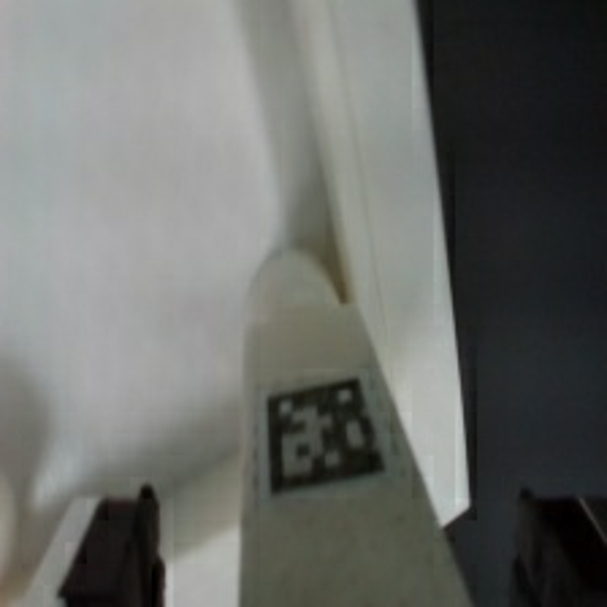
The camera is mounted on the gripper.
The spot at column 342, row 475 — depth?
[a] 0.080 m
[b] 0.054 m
[a]
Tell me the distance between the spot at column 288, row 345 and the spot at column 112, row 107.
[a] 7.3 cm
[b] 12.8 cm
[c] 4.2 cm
[a]
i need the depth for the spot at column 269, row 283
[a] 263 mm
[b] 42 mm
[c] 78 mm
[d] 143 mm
[d]
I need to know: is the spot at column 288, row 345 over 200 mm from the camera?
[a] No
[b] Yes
[a]
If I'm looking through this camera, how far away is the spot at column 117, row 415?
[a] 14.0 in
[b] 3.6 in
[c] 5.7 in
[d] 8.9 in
[c]
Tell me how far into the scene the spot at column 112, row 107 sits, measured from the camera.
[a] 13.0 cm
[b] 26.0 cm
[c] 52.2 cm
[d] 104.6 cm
[a]
